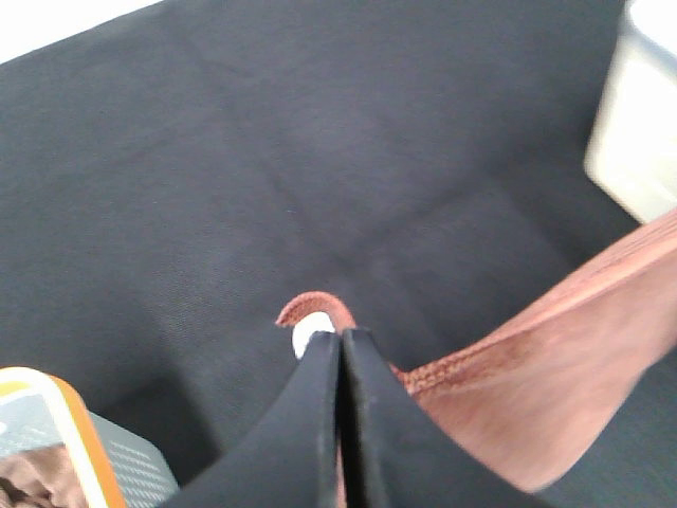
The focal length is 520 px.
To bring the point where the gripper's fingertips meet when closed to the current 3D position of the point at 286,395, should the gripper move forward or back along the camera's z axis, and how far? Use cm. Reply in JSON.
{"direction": "back", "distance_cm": 3.3}

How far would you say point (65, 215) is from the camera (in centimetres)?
68.5

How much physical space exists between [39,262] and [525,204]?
1.936ft

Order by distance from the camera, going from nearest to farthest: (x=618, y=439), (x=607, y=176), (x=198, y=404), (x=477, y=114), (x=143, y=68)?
1. (x=618, y=439)
2. (x=198, y=404)
3. (x=607, y=176)
4. (x=477, y=114)
5. (x=143, y=68)

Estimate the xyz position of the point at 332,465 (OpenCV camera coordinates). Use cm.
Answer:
(-0.1, 3.1, 7.0)

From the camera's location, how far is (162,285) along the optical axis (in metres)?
0.61

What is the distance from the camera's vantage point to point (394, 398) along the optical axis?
0.09m

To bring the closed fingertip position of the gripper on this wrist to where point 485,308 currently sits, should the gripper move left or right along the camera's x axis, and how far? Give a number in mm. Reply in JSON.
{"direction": "right", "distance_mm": 155}

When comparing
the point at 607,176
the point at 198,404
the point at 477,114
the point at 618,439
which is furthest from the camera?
the point at 477,114

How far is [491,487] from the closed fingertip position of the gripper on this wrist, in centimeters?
6.1

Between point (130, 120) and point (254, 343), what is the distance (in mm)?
405

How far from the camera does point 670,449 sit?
45.6 cm

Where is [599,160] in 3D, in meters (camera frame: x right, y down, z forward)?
(0.300, -0.080, 0.602)

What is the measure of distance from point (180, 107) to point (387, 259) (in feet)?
1.29

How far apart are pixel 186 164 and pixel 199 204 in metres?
0.07

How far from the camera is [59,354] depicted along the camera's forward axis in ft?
1.92

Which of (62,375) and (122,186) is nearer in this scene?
(62,375)

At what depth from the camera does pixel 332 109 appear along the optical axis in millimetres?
719

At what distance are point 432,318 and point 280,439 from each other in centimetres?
48.9

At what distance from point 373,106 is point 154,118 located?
316mm

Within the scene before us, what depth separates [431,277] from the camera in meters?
0.57

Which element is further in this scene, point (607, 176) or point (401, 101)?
point (401, 101)

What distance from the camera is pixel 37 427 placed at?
419 mm

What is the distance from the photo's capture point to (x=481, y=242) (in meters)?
0.58

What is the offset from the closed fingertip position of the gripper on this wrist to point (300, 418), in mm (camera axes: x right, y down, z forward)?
(-5, -3, -40)

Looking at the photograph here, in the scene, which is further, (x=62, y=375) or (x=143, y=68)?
(x=143, y=68)

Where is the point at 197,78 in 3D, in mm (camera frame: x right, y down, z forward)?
(-209, -228, 788)
